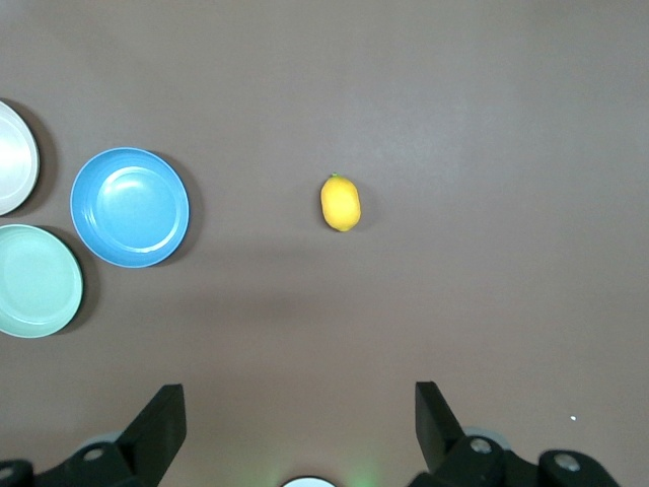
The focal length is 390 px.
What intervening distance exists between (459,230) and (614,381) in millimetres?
390

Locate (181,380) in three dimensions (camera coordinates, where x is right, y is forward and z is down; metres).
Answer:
(-0.264, 0.707, 0.246)

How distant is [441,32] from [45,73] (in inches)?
25.41

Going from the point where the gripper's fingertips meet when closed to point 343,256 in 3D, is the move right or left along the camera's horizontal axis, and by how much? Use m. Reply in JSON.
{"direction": "right", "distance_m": 0.039}

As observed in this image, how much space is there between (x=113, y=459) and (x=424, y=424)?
0.096 meters

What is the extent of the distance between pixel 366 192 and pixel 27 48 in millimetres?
599

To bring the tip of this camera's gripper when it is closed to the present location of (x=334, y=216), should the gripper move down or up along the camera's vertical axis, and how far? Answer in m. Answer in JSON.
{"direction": "up", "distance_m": 0.103}

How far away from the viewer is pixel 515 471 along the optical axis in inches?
3.93

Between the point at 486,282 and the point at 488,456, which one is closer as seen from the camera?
the point at 488,456

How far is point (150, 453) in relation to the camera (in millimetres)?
120

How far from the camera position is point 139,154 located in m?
0.635

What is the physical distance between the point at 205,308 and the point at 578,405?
0.684 meters

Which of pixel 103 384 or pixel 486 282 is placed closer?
pixel 486 282

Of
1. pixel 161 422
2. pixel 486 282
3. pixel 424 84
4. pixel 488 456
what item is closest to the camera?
pixel 488 456

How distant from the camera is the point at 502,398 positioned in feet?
2.280

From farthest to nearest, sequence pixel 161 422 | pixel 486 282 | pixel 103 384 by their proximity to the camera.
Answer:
pixel 103 384 > pixel 486 282 > pixel 161 422

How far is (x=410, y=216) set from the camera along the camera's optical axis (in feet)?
2.146

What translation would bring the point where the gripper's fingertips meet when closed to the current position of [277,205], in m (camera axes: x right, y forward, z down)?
(-0.072, 0.494, -0.126)

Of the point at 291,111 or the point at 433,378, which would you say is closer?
the point at 291,111

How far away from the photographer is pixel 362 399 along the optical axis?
0.703 metres

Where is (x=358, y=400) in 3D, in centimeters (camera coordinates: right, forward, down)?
(5.7, 70.3, 27.9)

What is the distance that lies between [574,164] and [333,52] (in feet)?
1.417

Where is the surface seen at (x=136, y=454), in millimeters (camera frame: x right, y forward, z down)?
(-55, 113, 61)

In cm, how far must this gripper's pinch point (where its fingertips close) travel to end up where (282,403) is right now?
59.3

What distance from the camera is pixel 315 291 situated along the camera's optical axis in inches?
26.65

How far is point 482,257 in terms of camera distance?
2.166 feet

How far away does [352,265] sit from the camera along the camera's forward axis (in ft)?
2.194
